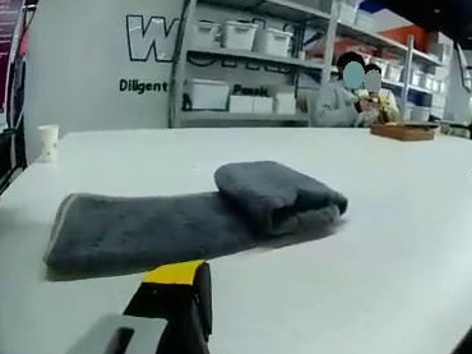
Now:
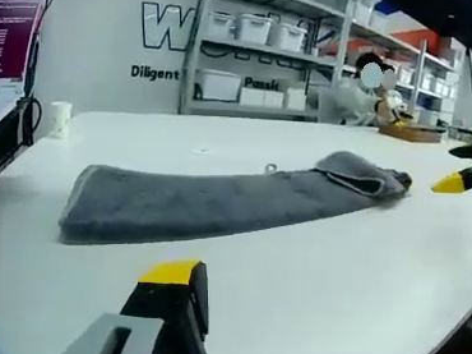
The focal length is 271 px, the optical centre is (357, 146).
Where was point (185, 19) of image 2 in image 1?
[170, 30]
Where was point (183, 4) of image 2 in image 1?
[166, 15]
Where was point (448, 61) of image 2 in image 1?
[436, 56]
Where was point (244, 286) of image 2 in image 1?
[235, 316]
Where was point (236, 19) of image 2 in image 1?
[221, 27]
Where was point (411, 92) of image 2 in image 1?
[401, 89]
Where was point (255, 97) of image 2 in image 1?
[245, 104]
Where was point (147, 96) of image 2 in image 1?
[136, 110]
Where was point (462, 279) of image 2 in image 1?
[462, 291]
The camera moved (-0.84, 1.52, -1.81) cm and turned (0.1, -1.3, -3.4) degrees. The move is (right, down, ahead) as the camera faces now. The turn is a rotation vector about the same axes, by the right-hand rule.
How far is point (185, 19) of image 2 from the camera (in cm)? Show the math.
In image 1: (170, 30)
Lens distortion: too large to triangulate
Estimated depth ≈ 206.0 cm
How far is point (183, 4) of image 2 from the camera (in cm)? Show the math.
In image 1: (166, 15)
Lens distortion: too large to triangulate
Estimated depth ≈ 198.6 cm
